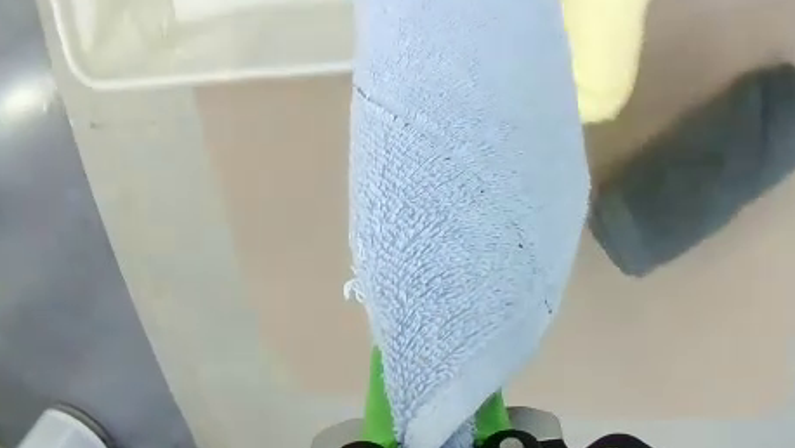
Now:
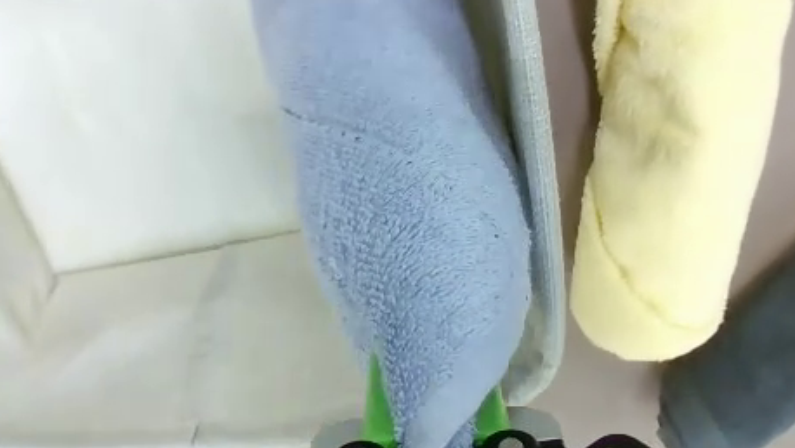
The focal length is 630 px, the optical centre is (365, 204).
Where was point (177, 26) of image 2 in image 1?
out of view
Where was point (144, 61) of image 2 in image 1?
out of view
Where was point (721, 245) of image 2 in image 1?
[611, 29]
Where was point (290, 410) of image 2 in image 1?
[303, 57]
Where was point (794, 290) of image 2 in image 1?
[706, 119]
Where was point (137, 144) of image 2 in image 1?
out of view
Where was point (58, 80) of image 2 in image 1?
out of view
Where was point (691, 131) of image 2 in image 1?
out of view
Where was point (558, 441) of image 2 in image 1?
on the gripper
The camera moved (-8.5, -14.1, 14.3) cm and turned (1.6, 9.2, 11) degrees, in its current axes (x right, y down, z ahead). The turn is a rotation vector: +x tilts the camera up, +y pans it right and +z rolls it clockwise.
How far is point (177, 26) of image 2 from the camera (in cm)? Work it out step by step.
Match in image 1: out of view, so can't triangulate
Depth ≈ 27.8 cm
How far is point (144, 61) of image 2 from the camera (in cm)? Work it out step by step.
Match in image 1: out of view, so can't triangulate
Depth ≈ 28.7 cm
